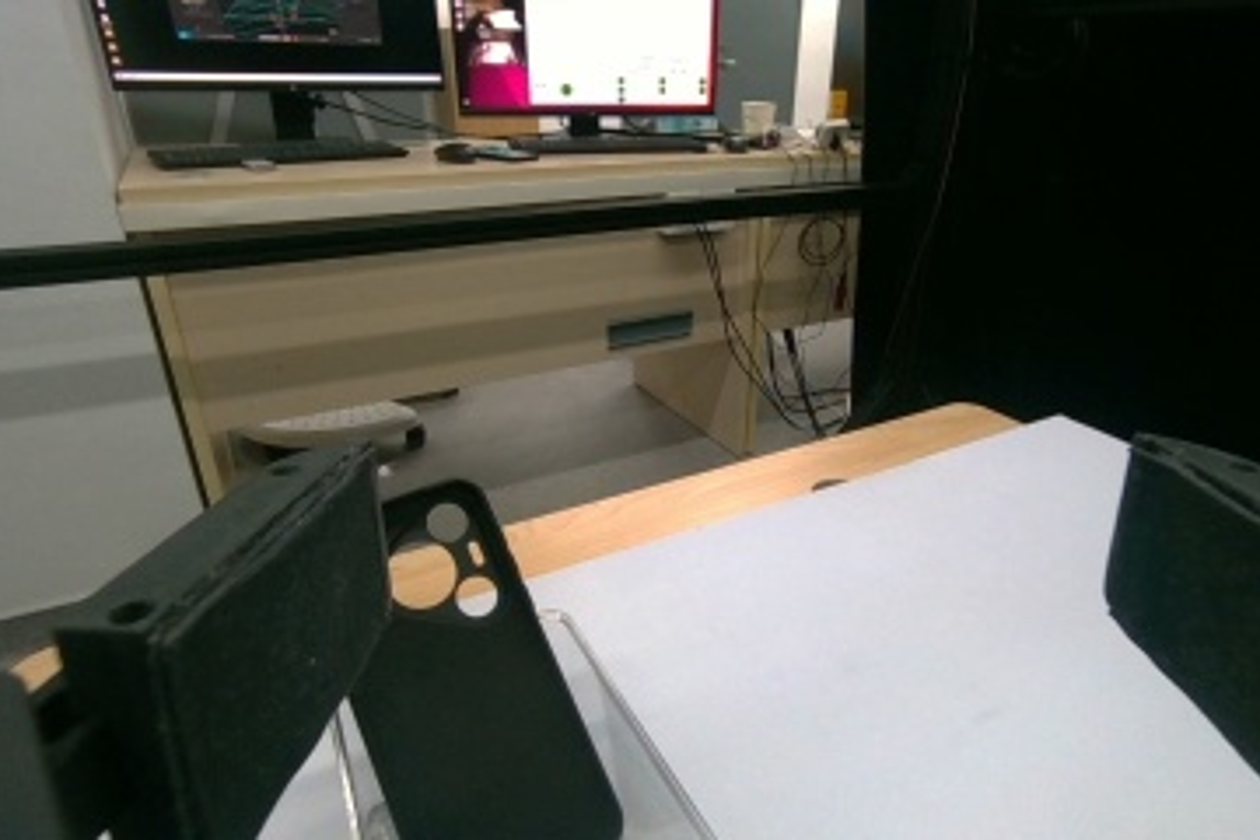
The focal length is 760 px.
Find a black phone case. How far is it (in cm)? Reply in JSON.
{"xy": [488, 764], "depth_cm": 29.6}
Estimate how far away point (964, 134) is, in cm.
143.9
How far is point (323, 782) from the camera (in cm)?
33.8
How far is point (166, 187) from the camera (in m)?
1.164
